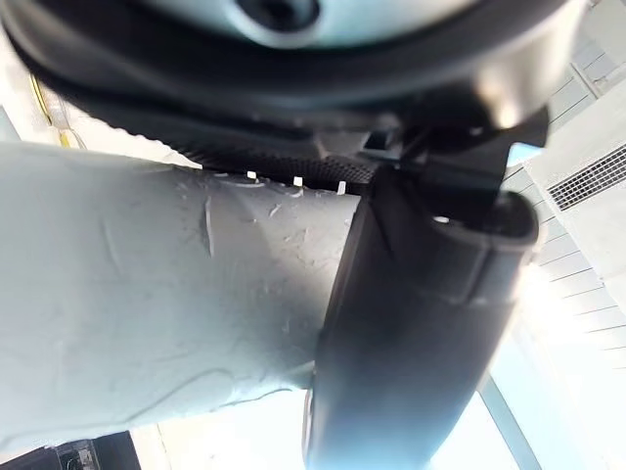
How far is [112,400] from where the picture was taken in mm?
68

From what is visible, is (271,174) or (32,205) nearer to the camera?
(32,205)

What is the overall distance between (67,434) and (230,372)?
3.5 centimetres

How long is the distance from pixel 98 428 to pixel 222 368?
2.8 centimetres

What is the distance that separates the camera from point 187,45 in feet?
0.15

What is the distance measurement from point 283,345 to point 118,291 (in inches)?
1.69

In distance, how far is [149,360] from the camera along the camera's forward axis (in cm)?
7.1

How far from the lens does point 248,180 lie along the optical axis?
86mm

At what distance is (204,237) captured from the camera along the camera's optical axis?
0.08 metres

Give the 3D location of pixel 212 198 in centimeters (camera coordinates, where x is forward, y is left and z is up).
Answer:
(7.9, 3.0, 1.3)

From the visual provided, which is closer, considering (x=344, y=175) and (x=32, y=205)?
(x=32, y=205)

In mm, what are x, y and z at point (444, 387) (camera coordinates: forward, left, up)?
(62, -25, -30)

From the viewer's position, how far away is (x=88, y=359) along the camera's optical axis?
2.60 inches

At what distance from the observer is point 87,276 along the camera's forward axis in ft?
0.22

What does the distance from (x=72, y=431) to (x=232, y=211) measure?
0.200 feet

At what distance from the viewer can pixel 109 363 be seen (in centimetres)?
6.8

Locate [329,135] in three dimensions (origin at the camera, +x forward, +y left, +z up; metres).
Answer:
(0.056, 0.000, 0.021)

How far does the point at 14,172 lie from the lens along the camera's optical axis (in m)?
0.06

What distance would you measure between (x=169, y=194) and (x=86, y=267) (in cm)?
2.4
